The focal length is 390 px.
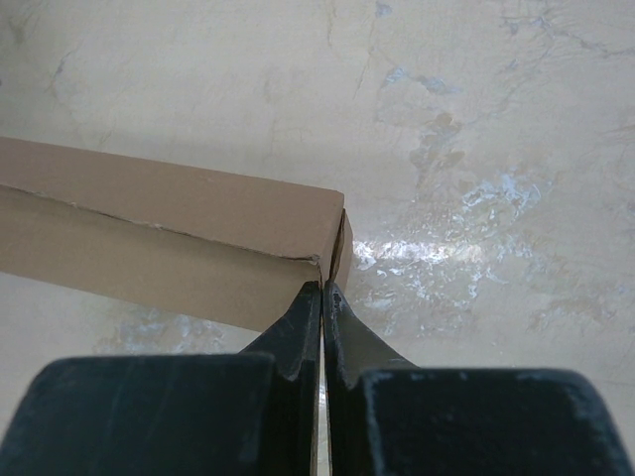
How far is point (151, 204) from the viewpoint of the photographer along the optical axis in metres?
0.173

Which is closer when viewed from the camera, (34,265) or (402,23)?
(34,265)

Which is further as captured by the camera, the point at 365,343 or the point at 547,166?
the point at 547,166

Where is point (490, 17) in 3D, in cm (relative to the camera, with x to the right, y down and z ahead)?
(15.5, -21.3, 36.3)

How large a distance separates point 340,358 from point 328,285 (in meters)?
0.063

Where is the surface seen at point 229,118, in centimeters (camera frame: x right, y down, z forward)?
(-9.2, -12.1, 37.5)

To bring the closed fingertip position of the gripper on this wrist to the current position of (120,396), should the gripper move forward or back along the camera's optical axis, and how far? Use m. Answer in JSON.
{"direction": "back", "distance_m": 0.118}

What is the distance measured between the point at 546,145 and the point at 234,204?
11.91 inches

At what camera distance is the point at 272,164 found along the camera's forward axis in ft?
1.201

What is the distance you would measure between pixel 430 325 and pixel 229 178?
0.755 ft

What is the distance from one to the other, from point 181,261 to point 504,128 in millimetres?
308

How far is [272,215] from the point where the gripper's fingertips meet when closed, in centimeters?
4.0

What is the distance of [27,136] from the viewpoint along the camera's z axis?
1.291 feet

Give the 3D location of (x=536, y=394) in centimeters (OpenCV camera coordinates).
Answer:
(1.7, 1.2, 3.2)

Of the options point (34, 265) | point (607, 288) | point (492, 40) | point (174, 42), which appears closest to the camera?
point (34, 265)

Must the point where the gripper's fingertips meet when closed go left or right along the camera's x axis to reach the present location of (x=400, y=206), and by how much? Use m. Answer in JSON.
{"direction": "right", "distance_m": 0.069}

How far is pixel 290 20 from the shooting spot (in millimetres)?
381

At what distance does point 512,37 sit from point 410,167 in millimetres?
156

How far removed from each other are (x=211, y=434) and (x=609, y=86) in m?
0.440

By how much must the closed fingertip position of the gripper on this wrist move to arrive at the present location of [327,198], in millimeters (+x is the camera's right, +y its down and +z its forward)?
(2, -38, 21)

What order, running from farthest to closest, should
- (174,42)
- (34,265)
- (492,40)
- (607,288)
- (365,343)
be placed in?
(174,42), (492,40), (607,288), (34,265), (365,343)

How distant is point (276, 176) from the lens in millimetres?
364

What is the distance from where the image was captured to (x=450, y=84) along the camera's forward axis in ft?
1.178

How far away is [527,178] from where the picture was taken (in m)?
0.343

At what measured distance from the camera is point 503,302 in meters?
0.334

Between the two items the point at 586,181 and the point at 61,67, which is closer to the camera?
the point at 586,181

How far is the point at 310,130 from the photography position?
1.203 ft
